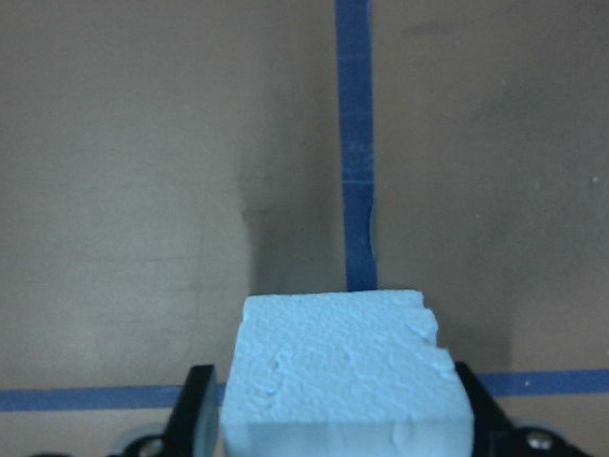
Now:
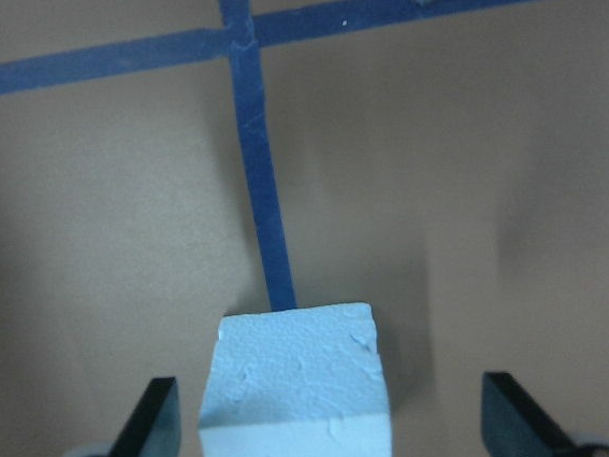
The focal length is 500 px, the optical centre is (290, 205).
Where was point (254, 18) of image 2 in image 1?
out of view
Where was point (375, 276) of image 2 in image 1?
out of view
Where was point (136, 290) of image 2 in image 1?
out of view
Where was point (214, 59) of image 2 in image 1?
out of view
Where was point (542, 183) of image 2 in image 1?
out of view
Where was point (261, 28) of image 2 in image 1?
out of view
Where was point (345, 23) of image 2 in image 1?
out of view
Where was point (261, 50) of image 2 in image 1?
out of view
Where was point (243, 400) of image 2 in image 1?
moved
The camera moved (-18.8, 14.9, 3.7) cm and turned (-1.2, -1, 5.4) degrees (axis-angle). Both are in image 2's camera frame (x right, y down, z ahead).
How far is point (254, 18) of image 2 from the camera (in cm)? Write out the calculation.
In image 1: out of view, so can't triangulate
Depth ≈ 16.0 cm
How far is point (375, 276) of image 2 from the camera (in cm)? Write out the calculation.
In image 1: out of view, so can't triangulate
Depth ≈ 19.1 cm
